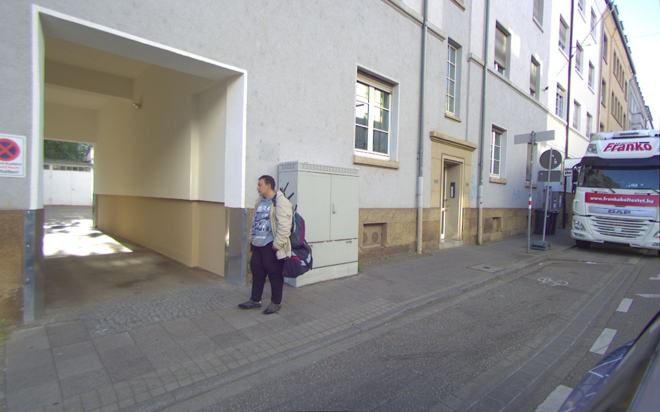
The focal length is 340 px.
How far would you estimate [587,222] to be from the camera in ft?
34.9

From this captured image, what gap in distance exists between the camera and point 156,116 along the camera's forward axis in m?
7.59

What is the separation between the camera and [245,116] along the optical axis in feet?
16.7

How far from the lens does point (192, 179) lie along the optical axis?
6.21 m

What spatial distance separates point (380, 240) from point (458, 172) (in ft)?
13.2

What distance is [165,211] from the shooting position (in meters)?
7.40

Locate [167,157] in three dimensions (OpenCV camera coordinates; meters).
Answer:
(-3.26, -0.88, 7.06)

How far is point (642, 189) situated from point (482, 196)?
4.26 m

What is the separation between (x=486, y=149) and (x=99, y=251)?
1109 cm

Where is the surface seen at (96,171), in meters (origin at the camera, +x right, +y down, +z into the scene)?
(-8.35, -1.08, 12.45)

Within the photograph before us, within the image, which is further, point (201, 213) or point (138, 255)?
point (138, 255)

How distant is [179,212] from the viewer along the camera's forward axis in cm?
679

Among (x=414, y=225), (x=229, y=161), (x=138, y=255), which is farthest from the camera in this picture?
(x=414, y=225)

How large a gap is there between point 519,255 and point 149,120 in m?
9.50

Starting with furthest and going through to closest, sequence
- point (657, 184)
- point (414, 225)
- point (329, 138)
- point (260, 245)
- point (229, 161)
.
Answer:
point (657, 184), point (414, 225), point (329, 138), point (229, 161), point (260, 245)

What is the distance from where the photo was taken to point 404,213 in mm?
7938

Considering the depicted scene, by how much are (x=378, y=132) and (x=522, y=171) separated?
8.43 metres

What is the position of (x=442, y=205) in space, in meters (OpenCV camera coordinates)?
(3.15, 0.10, 9.20)

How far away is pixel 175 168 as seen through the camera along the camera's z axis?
6752mm

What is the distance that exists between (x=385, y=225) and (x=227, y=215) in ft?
12.0

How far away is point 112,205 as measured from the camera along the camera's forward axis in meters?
11.0

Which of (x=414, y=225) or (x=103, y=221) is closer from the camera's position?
(x=414, y=225)

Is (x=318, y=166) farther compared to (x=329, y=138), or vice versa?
(x=329, y=138)
